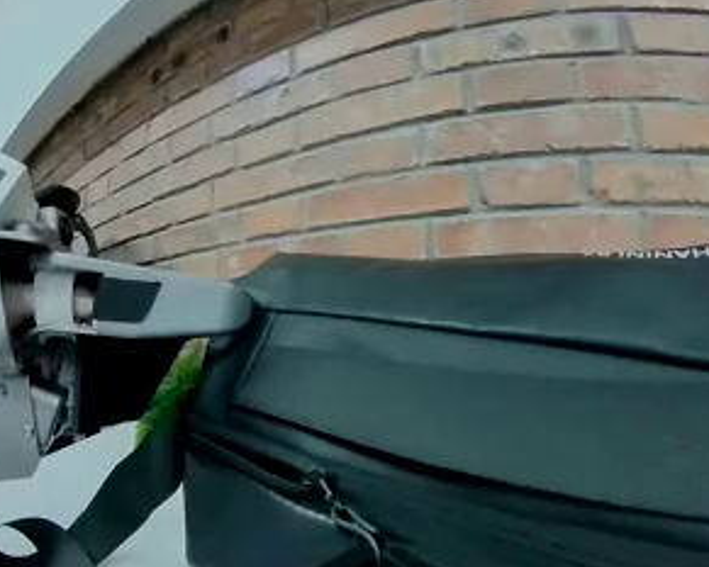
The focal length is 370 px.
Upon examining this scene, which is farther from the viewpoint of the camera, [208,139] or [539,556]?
[208,139]

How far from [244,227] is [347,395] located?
1.640 feet

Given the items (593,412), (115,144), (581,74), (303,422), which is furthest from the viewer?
(115,144)

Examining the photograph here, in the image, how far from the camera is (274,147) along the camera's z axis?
0.548 m

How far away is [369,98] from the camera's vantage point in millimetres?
473

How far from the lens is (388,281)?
0.155m

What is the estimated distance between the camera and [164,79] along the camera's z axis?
66.2 centimetres

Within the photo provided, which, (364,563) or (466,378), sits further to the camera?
(466,378)

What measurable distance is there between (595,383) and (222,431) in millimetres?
149

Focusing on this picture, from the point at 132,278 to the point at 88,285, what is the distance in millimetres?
21

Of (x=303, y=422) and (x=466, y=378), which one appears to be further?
(x=303, y=422)

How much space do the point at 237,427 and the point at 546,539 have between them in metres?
0.128

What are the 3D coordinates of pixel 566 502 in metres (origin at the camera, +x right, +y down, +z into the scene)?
(0.059, 0.059, 0.080)

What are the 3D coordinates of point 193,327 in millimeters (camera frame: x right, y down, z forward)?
(-77, 19, 170)

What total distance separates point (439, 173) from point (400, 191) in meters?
0.052

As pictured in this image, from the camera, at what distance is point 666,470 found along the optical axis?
67 millimetres

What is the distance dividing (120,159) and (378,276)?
2.718ft

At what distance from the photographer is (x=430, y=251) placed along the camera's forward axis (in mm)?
446

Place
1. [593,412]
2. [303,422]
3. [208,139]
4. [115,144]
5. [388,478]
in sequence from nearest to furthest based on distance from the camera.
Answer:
[593,412]
[388,478]
[303,422]
[208,139]
[115,144]

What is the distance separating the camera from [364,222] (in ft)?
1.591

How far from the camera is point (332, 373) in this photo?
0.455 ft

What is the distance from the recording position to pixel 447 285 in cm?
13.8

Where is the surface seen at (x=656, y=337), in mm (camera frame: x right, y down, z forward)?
(88, 12, 87)
